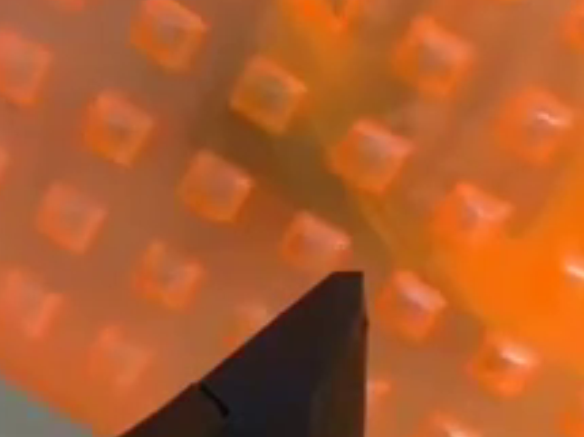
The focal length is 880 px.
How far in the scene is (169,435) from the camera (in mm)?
68

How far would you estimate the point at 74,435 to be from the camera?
0.23 metres

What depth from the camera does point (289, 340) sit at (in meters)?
0.09

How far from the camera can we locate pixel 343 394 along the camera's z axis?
8.5 cm
